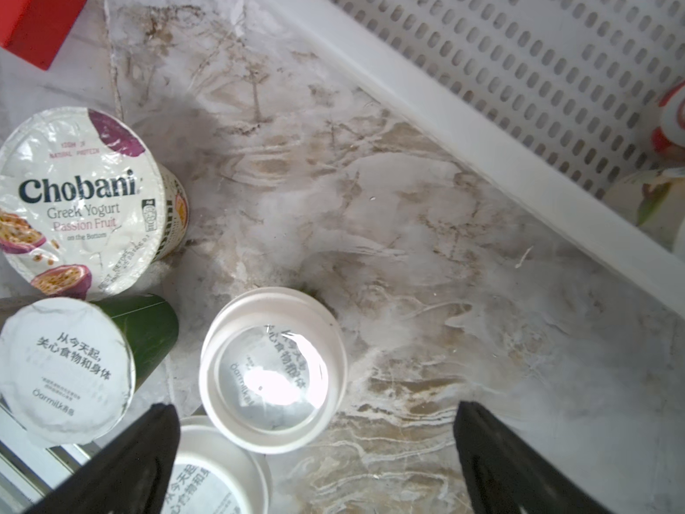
[request] How wide is the Chobani tub near (89, 208) from the gripper's point of view (centimeters)? Roughly is fine.
[reply] 9 cm.
[request] What distance is the Chobani tub near (89, 208) from the camera at (centimeters)? Roughly is fine.
[reply] 16 cm.
[request] Please report the distance between the lens and the yogurt cup near (78, 352). I need it in centimeters. Roughly is fine.
[reply] 15 cm.
